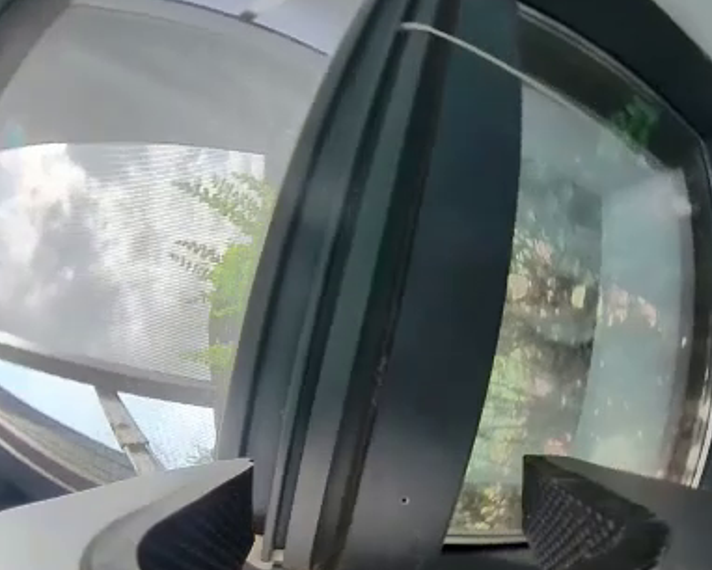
Q1. Where along the depth axis is the spot at (x=500, y=276), counting from the camera?
A1. 15.3 centimeters

Q2. How far from the camera would you say the spot at (x=494, y=544) is?
A2. 18.4 centimeters

Q3. Guess how far the spot at (x=500, y=217) is from the lens.
A3. 15.8 centimeters

Q4. The spot at (x=567, y=470) and the spot at (x=444, y=243): which one is nearer to the camera?
A4. the spot at (x=567, y=470)

Q5. need distance the spot at (x=567, y=470) to the spot at (x=500, y=217)
A5. 14.3 centimeters

Q6. How far into the scene is the spot at (x=345, y=79), counting from the camera?
A6. 16.4 centimeters

Q7. Give the depth of the spot at (x=509, y=120) relative to the camera.
A7. 17.2 centimeters

